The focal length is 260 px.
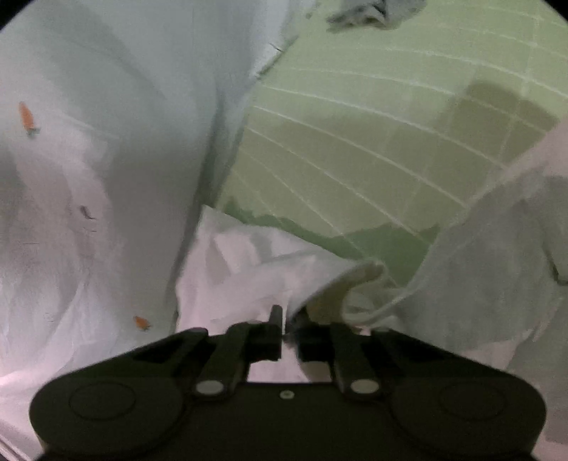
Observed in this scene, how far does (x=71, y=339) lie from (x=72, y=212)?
37.7 centimetres

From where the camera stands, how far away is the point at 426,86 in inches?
5.34

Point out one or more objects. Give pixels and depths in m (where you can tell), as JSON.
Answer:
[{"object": "sheet", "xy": [355, 141], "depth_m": 0.186}, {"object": "pink shirt", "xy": [256, 269]}]

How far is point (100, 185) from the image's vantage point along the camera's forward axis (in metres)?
0.34

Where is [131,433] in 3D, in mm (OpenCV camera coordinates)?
(-30, 37, 34)

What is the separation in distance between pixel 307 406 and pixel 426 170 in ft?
0.47

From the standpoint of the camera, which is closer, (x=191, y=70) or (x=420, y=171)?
(x=420, y=171)

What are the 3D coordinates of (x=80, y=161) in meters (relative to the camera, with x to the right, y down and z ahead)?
(-0.315, -0.125, 0.296)

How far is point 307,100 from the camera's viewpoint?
236 mm

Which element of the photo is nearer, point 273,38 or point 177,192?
point 273,38

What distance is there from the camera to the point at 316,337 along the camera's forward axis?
0.09 meters

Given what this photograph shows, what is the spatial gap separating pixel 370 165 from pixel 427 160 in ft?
0.15

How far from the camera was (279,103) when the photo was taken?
0.908ft

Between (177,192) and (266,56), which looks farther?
(177,192)

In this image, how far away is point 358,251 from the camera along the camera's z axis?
0.18 metres

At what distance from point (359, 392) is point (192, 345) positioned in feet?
0.17

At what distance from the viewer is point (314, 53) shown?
0.764 ft

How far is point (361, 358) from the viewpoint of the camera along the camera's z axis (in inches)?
2.64
